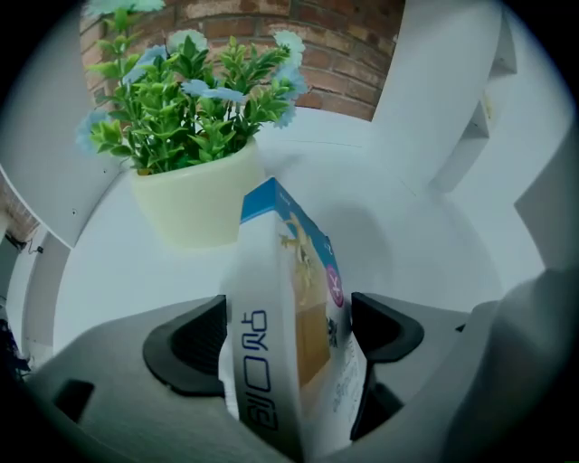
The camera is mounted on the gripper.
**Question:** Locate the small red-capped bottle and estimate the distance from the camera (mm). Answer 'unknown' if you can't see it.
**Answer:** unknown

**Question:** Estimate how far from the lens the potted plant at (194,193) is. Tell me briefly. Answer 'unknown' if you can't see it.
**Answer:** Roughly 73 mm from the viewpoint.

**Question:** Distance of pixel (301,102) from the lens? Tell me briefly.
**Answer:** I'd say 286 mm.

